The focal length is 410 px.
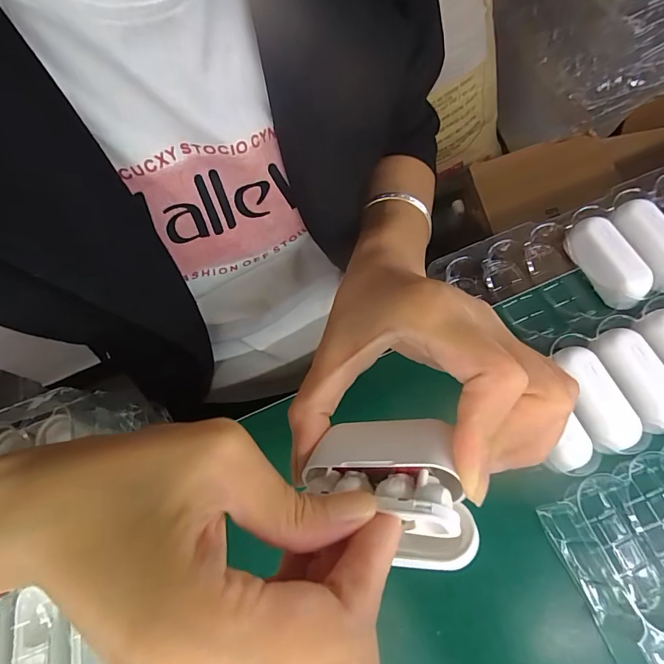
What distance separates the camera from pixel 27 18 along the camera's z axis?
0.15m

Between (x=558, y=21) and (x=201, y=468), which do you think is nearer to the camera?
(x=201, y=468)

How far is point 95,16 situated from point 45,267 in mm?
99

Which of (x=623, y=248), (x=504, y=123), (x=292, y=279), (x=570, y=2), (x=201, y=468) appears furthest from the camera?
(x=504, y=123)

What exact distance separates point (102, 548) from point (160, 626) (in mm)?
27

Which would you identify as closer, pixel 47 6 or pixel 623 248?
pixel 47 6

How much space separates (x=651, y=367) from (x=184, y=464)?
25.3 centimetres

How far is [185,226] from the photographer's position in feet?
0.79

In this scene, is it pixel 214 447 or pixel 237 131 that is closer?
pixel 214 447

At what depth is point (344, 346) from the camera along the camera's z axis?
186 mm

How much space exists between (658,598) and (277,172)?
310 millimetres

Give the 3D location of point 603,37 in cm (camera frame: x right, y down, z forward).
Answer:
(44.9, -48.7, 68.0)

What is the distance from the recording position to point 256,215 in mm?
258

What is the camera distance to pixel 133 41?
162 millimetres

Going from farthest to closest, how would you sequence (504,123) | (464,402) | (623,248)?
(504,123)
(623,248)
(464,402)

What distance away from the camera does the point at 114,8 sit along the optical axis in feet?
0.49

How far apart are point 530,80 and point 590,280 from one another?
71.6cm

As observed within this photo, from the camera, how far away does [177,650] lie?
0.09m

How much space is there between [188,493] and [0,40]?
16.7 cm

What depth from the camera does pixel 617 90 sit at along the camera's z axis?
67.6cm

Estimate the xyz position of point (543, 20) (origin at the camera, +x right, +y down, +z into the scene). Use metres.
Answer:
(0.385, -0.569, 0.751)

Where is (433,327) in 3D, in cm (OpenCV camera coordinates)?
(3.8, -0.2, 15.3)

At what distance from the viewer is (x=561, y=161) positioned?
0.71 meters
